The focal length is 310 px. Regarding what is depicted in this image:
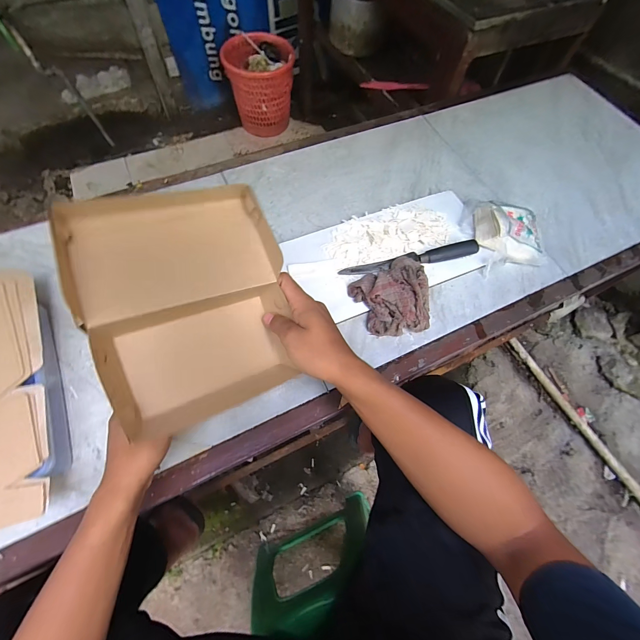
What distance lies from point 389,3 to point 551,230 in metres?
1.094

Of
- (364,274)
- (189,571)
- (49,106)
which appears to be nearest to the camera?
(364,274)

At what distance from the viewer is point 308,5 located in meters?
1.239

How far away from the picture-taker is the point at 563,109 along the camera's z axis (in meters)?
0.753

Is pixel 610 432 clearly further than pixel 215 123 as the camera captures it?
No

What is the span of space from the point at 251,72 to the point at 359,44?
18.32 inches

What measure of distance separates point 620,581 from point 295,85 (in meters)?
2.235

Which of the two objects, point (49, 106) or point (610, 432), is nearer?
point (610, 432)

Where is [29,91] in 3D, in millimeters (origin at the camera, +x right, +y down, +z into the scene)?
(-1330, -1047, 1422)

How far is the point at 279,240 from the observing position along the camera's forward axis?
1.884ft

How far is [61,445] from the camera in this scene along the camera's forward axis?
41.6 cm

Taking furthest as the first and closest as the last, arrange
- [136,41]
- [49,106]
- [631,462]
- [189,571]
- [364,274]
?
[49,106] > [136,41] > [631,462] > [189,571] > [364,274]

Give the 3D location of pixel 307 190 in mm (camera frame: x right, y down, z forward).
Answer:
(-25, -261, 629)

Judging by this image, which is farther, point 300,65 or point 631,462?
point 300,65

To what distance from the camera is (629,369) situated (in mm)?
1112

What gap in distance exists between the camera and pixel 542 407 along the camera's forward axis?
112.6 cm

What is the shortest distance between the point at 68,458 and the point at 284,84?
1541 millimetres

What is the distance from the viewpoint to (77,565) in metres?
0.271

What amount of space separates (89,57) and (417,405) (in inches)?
73.89

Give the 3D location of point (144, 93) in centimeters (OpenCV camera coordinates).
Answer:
(-83.8, -108.2, 148.2)

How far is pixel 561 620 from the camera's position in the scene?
0.793 feet

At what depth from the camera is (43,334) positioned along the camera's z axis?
1.408 ft

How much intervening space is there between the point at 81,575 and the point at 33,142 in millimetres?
1805
